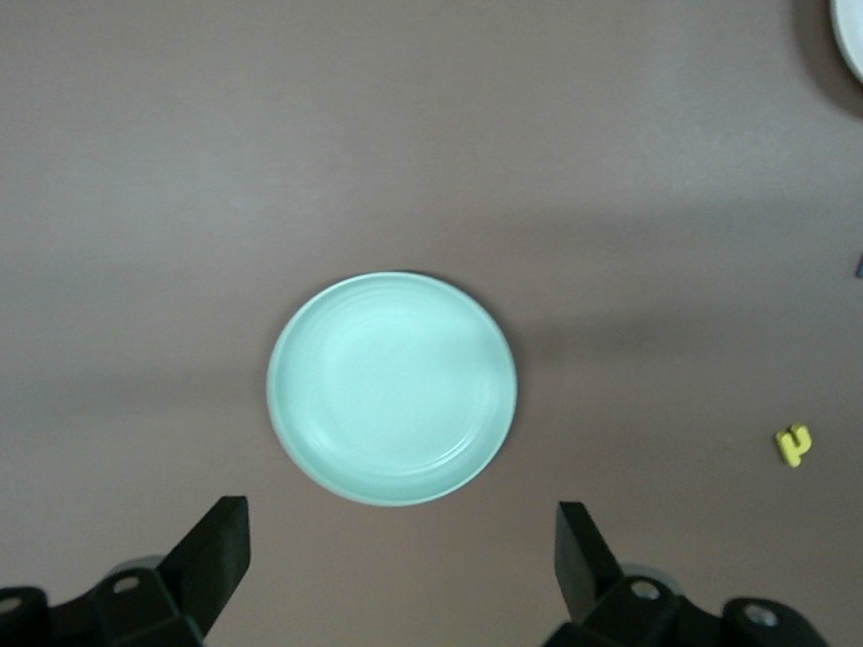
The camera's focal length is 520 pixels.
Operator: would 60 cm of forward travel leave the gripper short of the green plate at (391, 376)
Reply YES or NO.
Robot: NO.
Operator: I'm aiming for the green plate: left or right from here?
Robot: Left.
